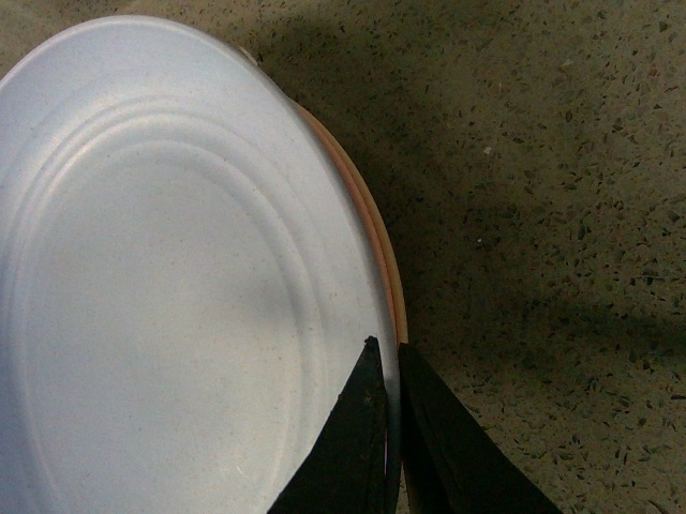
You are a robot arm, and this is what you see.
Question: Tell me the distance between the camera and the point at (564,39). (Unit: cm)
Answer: The point at (564,39) appears at a camera distance of 13.8 cm.

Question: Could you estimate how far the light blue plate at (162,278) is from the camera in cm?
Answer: The light blue plate at (162,278) appears at a camera distance of 14.8 cm.

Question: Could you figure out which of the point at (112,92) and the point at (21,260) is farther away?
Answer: Between the point at (112,92) and the point at (21,260), the object deeper in the scene is the point at (21,260).

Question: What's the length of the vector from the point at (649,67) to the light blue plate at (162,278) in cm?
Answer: Taking depth into account, the point at (649,67) and the light blue plate at (162,278) are 16.8 cm apart.

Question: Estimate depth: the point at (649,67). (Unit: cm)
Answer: The point at (649,67) sits 12.6 cm from the camera.

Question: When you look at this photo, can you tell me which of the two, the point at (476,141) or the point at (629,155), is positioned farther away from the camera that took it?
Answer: Of the point at (476,141) and the point at (629,155), the camera is farther from the point at (476,141).

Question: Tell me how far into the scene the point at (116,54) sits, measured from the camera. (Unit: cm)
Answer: The camera's distance to the point at (116,54) comes out to 13.9 cm.

